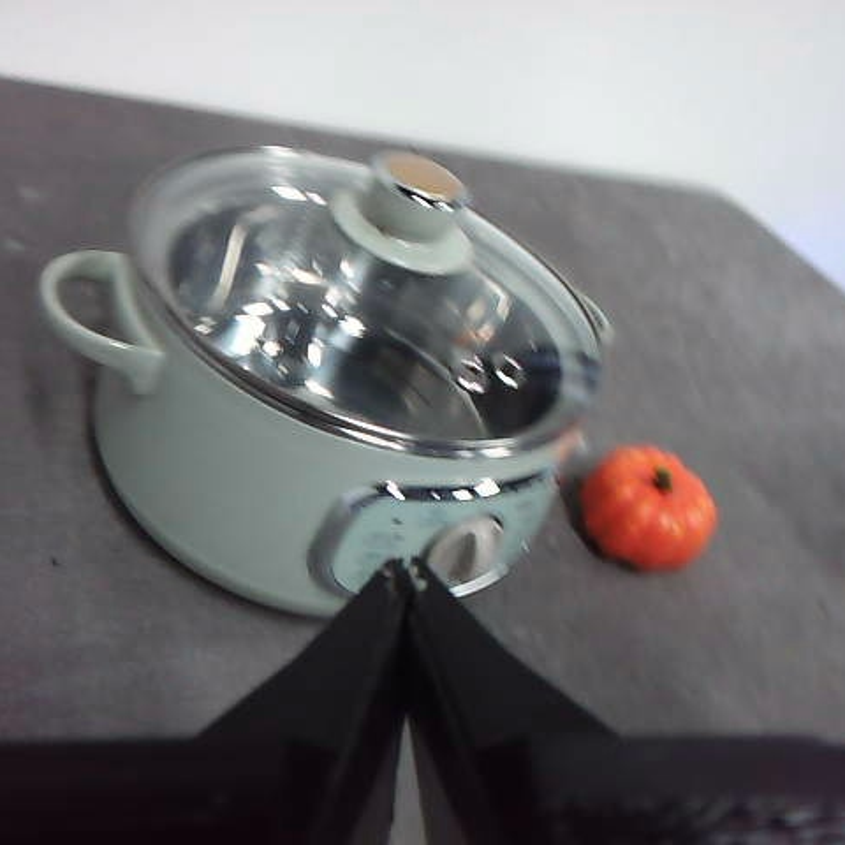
I'd like the distance from the camera to the pumpkin @ (650, 518). Answer: 48.5 centimeters
How wide is the pumpkin @ (650, 518), for grasping purposes? Answer: 8.0 centimeters
